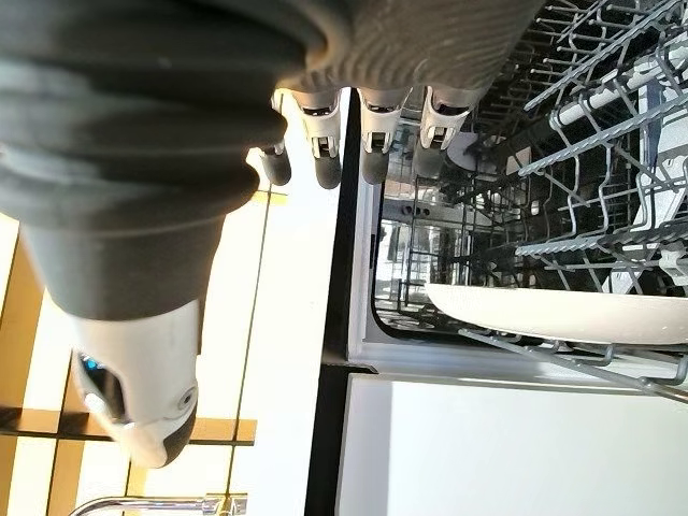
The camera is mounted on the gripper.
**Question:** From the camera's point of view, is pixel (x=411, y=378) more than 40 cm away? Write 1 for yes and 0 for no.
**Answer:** 0

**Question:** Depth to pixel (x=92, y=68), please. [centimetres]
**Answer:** 4.0 cm

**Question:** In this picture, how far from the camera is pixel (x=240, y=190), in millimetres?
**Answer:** 61 mm

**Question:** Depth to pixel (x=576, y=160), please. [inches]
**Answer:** 14.0 in

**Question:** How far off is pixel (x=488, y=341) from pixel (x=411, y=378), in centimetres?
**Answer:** 6.3 cm

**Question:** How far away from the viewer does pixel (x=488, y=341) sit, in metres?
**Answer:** 0.236 m

